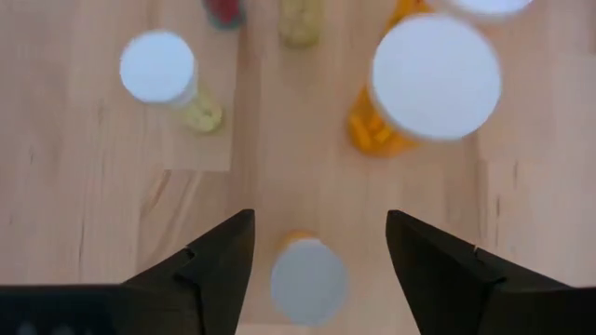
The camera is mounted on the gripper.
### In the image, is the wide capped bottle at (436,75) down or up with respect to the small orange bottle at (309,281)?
up

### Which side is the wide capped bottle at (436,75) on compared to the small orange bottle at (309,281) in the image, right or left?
right

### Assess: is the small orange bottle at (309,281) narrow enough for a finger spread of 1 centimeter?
no

